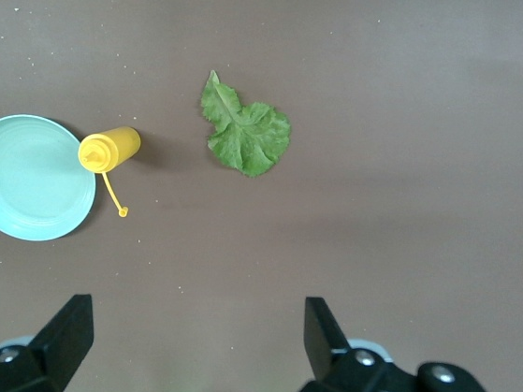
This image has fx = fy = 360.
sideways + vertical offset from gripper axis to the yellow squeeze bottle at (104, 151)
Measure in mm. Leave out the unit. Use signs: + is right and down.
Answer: -127, -56
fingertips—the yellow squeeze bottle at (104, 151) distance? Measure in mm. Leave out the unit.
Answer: 298
